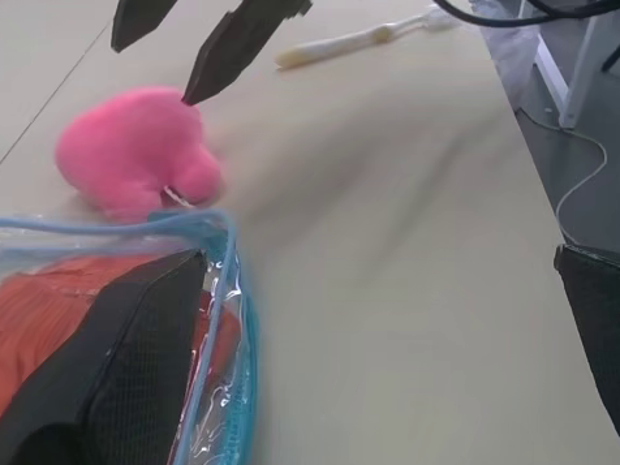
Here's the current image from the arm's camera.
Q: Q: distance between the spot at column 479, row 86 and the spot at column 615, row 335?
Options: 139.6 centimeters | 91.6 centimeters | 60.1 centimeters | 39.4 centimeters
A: 39.4 centimeters
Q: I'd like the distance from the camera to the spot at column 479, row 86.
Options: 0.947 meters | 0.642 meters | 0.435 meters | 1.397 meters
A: 0.435 meters
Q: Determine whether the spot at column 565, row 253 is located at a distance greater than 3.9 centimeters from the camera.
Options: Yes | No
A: Yes
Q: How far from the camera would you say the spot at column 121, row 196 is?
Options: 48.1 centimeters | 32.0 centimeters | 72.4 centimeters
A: 32.0 centimeters
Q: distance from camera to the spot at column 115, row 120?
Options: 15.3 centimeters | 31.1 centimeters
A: 31.1 centimeters
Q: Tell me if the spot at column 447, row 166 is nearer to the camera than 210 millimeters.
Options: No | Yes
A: No
